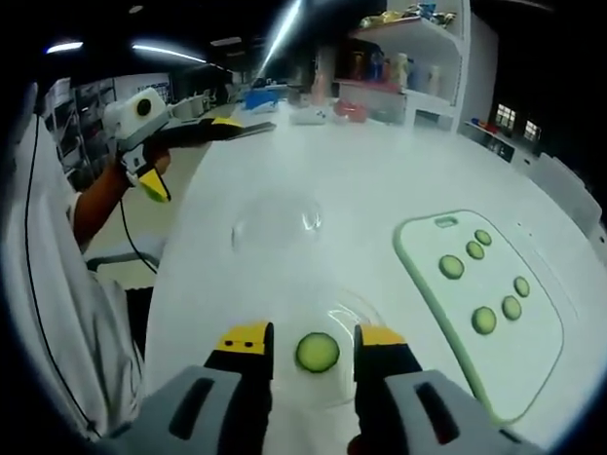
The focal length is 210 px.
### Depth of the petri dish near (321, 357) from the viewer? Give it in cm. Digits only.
12.7

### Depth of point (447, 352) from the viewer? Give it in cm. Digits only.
11.9

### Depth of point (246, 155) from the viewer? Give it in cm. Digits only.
42.8

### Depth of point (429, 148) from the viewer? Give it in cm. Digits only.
49.6

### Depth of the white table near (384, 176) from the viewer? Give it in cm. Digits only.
34.1

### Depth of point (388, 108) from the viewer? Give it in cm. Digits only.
75.0

